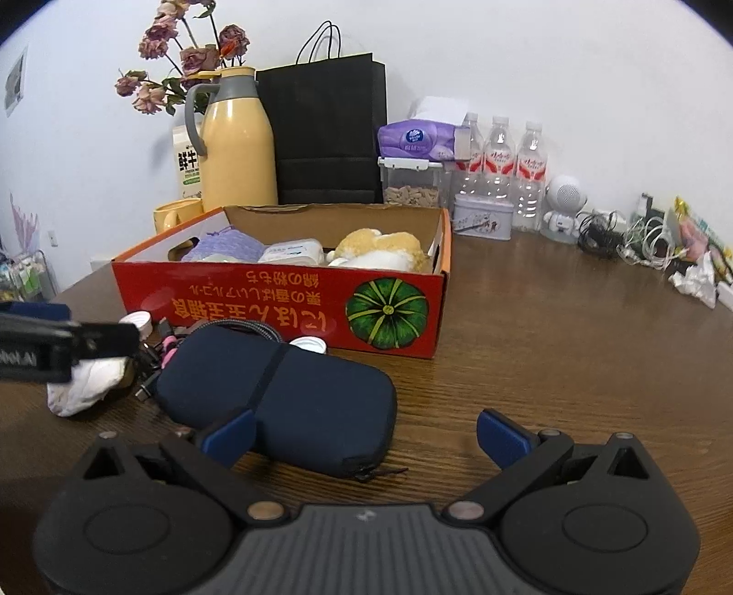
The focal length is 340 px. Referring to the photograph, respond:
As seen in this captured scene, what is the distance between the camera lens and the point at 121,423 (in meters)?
0.190

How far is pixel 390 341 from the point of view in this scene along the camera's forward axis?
0.253 meters

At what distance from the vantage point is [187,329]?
275mm

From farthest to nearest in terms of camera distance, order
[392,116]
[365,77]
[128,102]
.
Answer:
[128,102] > [392,116] > [365,77]

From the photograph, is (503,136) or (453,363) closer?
(453,363)

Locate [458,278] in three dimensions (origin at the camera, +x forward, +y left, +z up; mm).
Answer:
(391, -108, 61)

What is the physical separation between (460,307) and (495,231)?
0.937ft

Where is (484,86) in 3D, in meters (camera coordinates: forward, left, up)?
(0.508, -0.227, 0.474)

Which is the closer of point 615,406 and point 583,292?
point 615,406

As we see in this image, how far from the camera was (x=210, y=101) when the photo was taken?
43.8cm

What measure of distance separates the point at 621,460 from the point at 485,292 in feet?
1.013

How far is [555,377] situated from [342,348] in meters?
0.171

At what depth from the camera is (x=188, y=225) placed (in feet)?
1.279

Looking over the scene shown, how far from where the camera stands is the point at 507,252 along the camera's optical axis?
48.2 centimetres

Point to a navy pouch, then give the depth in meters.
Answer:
(280, 394), 0.171 meters

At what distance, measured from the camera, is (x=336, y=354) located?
0.262 m

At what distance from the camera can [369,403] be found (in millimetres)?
177

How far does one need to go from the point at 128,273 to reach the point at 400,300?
26.4 centimetres
